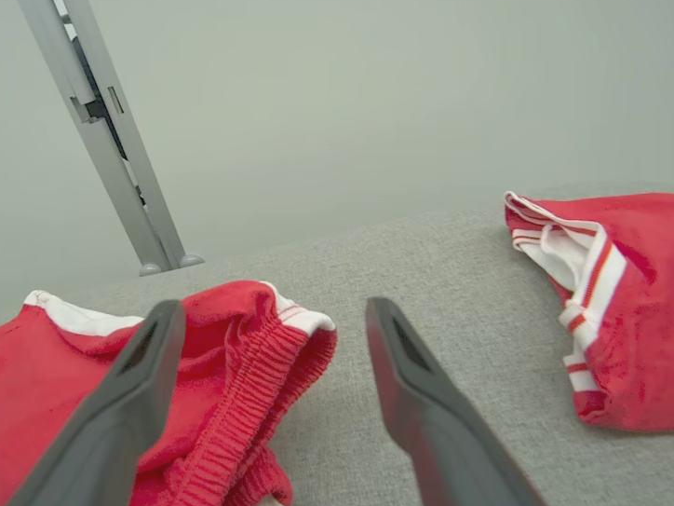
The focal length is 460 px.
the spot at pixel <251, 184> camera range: 66 cm
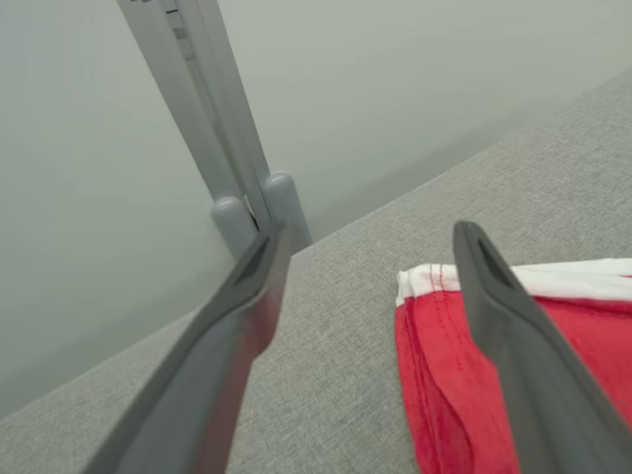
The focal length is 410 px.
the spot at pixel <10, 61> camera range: 33 cm
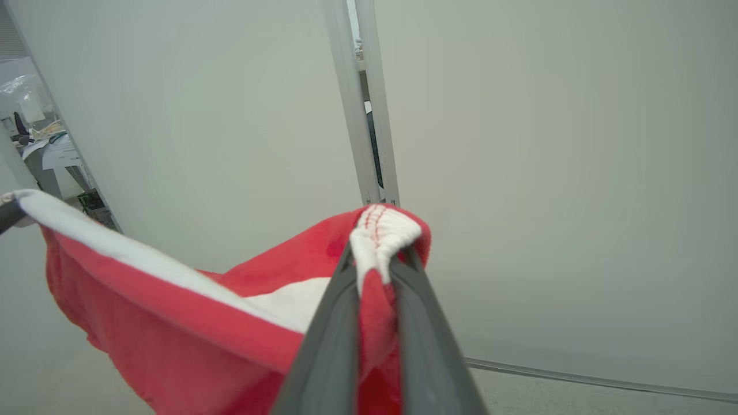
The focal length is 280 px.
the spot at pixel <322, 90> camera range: 53 cm
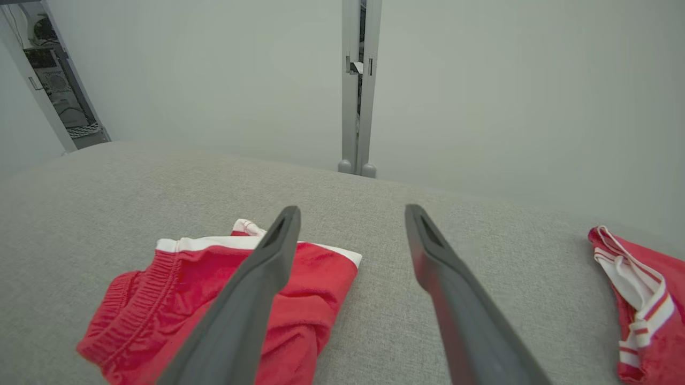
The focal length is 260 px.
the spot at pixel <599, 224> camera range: 35 cm
